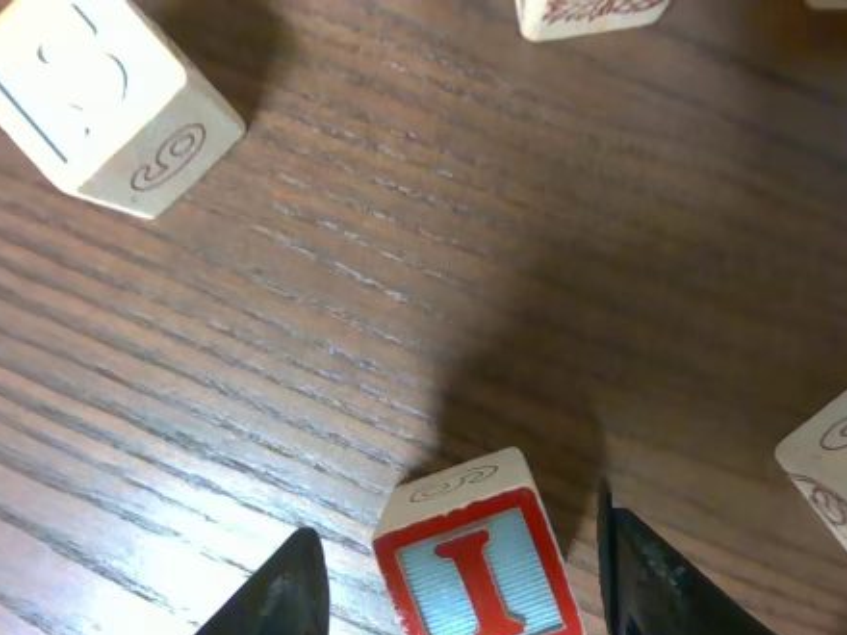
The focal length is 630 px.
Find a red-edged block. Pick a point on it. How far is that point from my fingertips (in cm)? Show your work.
Where the fingertips would meet: pixel (444, 573), depth ≈ 9.5 cm
Red-edged block: pixel (466, 551), depth ≈ 10.1 cm
Forward = object depth - fingertip depth = 10.1 - 9.5 = 0.6 cm
Right of the fingertips ≈ 0.4 cm
Down from the fingertips ≈ -0.1 cm
Straight-line distance = √(forward² + right² + down²) = √(0.6² + 0.4² + (-0.1)²) = 0.7 cm
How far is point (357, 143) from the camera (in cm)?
13.3
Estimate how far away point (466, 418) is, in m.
0.13
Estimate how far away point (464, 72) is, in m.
0.13
